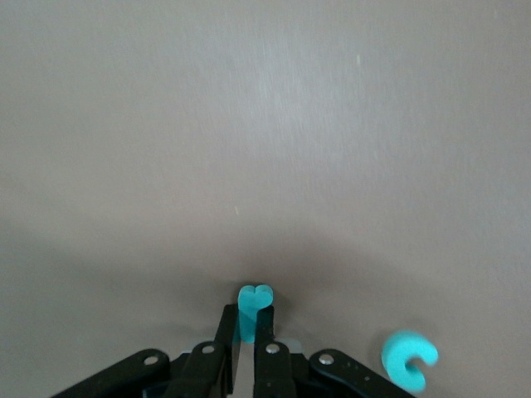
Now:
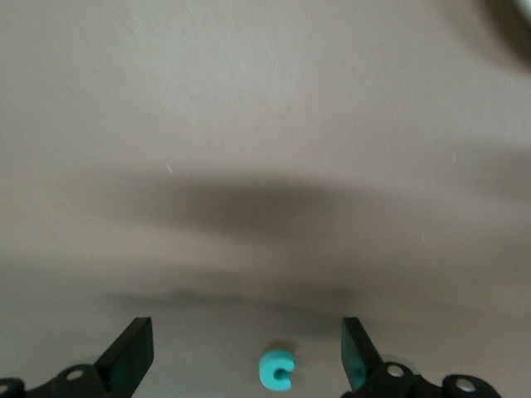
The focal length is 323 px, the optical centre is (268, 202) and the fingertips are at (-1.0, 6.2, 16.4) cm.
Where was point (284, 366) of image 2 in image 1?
[419, 352]
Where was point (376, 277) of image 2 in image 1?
out of view
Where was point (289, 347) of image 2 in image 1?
[418, 327]
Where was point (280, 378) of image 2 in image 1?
[413, 371]
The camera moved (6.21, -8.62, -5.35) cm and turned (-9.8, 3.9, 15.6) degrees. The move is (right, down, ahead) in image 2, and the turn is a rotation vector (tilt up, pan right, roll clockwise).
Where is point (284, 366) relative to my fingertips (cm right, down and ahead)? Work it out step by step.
In image 1: (419, 352)
Lens distortion: small
Without the rotation = (419, 352) rotated by (9.8, -3.9, -15.6) degrees = (411, 248)
Parallax in x = 411 − 284 = 127 px
Pixels from centre = 411 − 268 = 143 px
Depth = (focal length × move right − pixels from centre × move ahead) ÷ parallax = (323 × 6.21 − 143 × (-5.35)) ÷ 127 = (2005.83 − (-765.05)) ÷ 127 = 2770.88 ÷ 127 = 21.8 cm
Right of the camera ≈ 1.1 cm
Down from the camera ≈ 11.2 cm
From the fingertips = (right, down, depth) − fingertips = (1.1, 11.2, 21.8) − (-1.0, 6.2, 16.4) = (2.1, 5.0, 5.4) cm
Is that point where the fingertips would close? no
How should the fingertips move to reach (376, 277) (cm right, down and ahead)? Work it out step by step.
In image 1: out of view, so can't triangulate
Estimated depth ≈ 20.6 cm
Right of the camera = (x − centre x) × depth ÷ focal length = (376 − 268) × 20.6 ÷ 323 = 6.9 cm
Down from the camera = (y − centre y) × depth ÷ focal length = (277 − 202) × 20.6 ÷ 323 = 4.8 cm
From the fingertips = (right, down, depth) − fingertips = (6.9, 4.8, 20.6) − (-1.0, 6.2, 16.4) = (7.9, -1.4, 4.2) cm
Is that point where the fingertips would close? no
